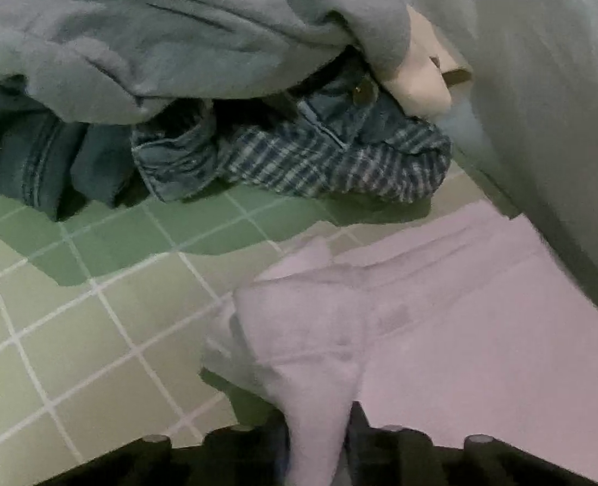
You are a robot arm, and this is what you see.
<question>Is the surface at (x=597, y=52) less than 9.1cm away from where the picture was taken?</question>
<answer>Nope.</answer>
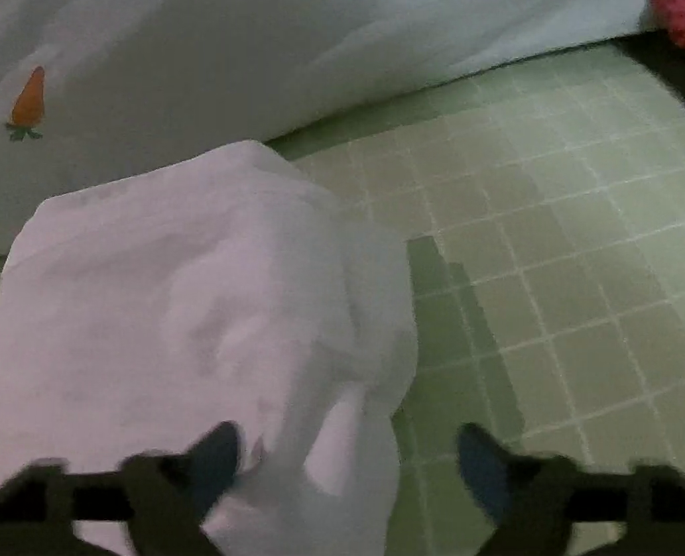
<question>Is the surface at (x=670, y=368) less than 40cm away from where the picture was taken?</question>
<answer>Yep.</answer>
